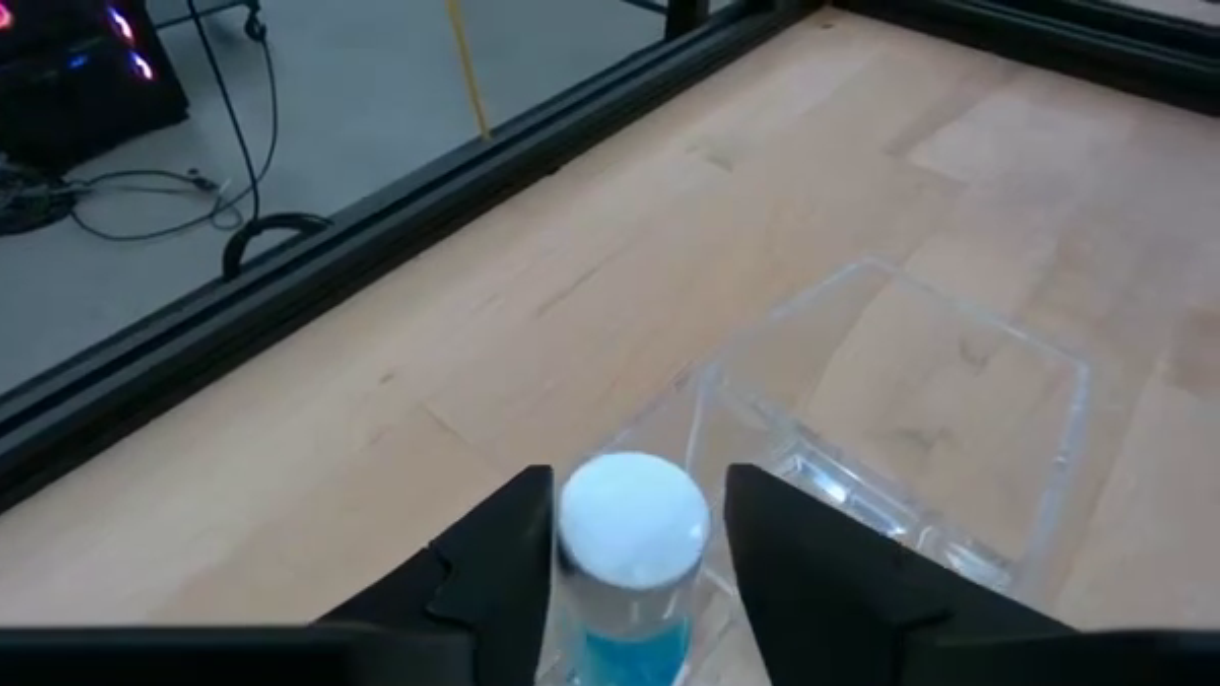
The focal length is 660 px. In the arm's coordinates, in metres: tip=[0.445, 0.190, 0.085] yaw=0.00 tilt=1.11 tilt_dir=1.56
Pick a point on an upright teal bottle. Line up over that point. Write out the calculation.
Upright teal bottle: pixel (630, 516)
Going straight down, the gripper lands at: (636, 486)
Gap right in the image ≈ -0.002 m
Gap up in the image ≈ -0.012 m
Image right, in the arm's axes = (cos(yaw), sin(yaw)) = (cos(0.00), sin(0.00)) = (1.000, 0.000)
Image up, in the arm's axes = (-sin(yaw), cos(yaw)) = (0.000, 1.000)
Move = gap right × image right + gap up × image up = -0.002 × (1.000, 0.000) + (-0.012) × (0.000, 1.000) = (-0.002, -0.012) m
New position = tip + move = (0.445, 0.190) + (-0.002, -0.012) = (0.443, 0.178) m
Distance to move = √((-0.002)² + (-0.012)²) = 0.012 m
Lined up before the move (within 0.02 m)? 0.012 < 0.02, so yes
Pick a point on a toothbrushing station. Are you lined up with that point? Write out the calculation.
Toothbrushing station: pixel (914, 439)
Going straight down, the gripper lands at: (636, 486)
Gap right in the image ≈ 0.105 m
Gap up in the image ≈ 0.074 m
Image right, in the arm's axes = (cos(yaw), sin(yaw)) = (cos(0.00), sin(0.00)) = (1.000, 0.000)
Image up, in the arm's axes = (-sin(yaw), cos(yaw)) = (0.000, 1.000)
Move = gap right × image right + gap up × image up = 0.105 × (1.000, 0.000) + 0.074 × (0.000, 1.000) = (0.105, 0.074) m
New position = tip + move = (0.445, 0.190) + (0.105, 0.074) = (0.550, 0.264) m
Distance to move = √(0.105² + 0.074²) = 0.128 m
Lined up (within 0.02 m)? 0.128 ≥ 0.02, so no
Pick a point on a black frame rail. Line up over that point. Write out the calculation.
Black frame rail: pixel (325, 299)
Going straight down, the gripper lands at: (636, 486)
Gap right in the image ≈ -0.105 m
Gap up in the image ≈ 0.136 m
Image right, in the arm's axes = (cos(yaw), sin(yaw)) = (cos(0.00), sin(0.00)) = (1.000, 0.000)
Image up, in the arm's axes = (-sin(yaw), cos(yaw)) = (0.000, 1.000)
Move = gap right × image right + gap up × image up = -0.105 × (1.000, 0.000) + 0.136 × (0.000, 1.000) = (-0.105, 0.136) m
New position = tip + move = (0.445, 0.190) + (-0.105, 0.136) = (0.340, 0.326) m
Distance to move = √((-0.105)² + 0.136²) = 0.172 m
Lined up before the move (within 0.02 m)? 0.172 ≥ 0.02, so no
